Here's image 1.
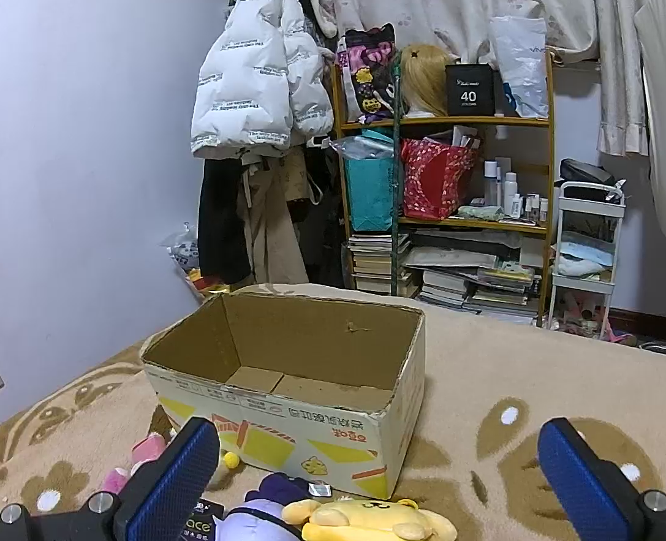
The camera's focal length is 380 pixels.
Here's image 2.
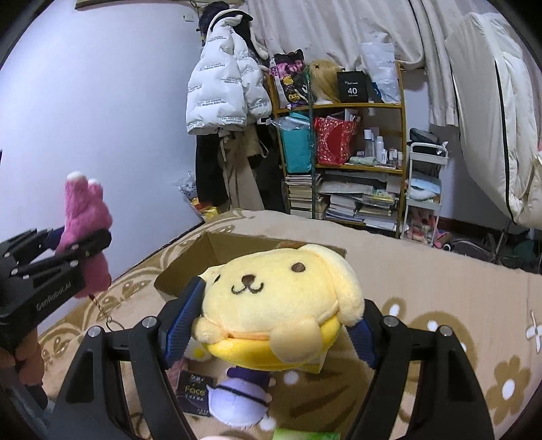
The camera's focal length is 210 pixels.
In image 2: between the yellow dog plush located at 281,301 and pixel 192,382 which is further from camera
My answer is pixel 192,382.
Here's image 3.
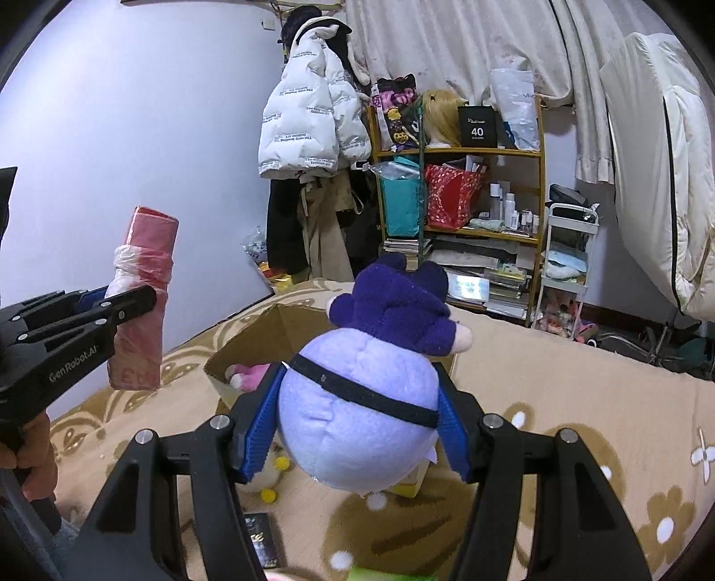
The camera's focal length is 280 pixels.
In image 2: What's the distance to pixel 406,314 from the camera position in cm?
About 26.5 centimeters.
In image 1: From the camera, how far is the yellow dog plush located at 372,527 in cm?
I'd estimate 19.8 centimeters.
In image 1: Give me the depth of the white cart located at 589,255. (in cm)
It's 92.3 centimeters away.
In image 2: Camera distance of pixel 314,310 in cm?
Depth: 7.3 centimeters.
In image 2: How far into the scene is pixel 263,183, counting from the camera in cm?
129.4 centimeters.
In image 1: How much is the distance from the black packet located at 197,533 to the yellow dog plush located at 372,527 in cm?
Best guess: 14.6 centimeters.
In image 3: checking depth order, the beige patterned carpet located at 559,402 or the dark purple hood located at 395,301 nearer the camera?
The dark purple hood is closer to the camera.
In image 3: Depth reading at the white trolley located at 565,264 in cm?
The camera is 79.1 centimeters from the white trolley located at 565,264.
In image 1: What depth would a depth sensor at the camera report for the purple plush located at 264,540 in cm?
Maybe 21.5 centimeters.
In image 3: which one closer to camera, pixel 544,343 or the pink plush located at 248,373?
The pink plush located at 248,373, by the look of it.
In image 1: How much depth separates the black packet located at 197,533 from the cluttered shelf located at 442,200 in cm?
Roughly 89.4 centimeters.
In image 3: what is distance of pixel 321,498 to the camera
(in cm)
Approximately 23.2 centimeters.
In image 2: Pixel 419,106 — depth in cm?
80.5 centimeters from the camera.
